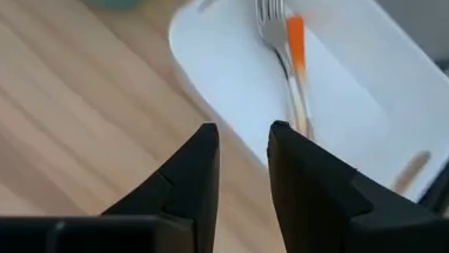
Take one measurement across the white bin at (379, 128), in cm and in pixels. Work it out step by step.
Actual size ≈ 14.7 cm
Edge pixels: (250, 151), (390, 17)
Size in pixels = √((390 - 250)² + (151 - 17)²) = 194 px
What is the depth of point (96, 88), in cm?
30.6
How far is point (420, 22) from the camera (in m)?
1.357
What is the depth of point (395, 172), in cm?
28.2
